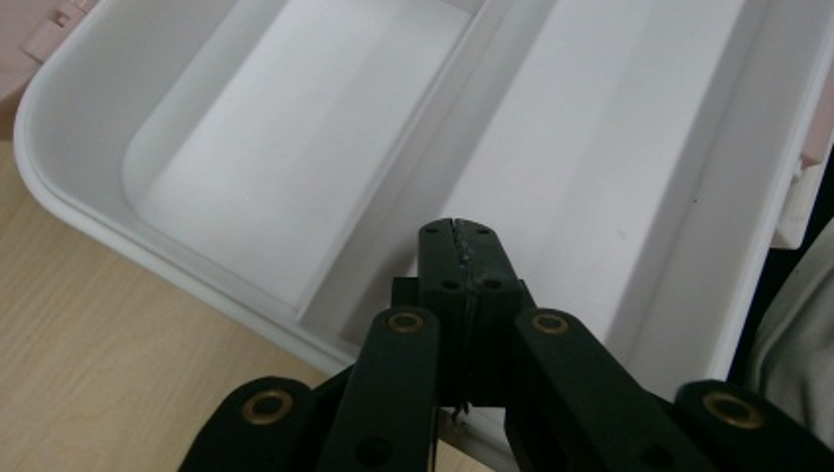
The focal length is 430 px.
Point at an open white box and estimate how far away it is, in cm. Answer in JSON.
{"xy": [59, 181], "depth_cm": 9.2}
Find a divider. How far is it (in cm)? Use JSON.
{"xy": [433, 148], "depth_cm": 12.3}
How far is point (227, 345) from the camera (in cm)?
21.1
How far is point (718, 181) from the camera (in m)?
0.111
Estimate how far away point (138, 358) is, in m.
0.208
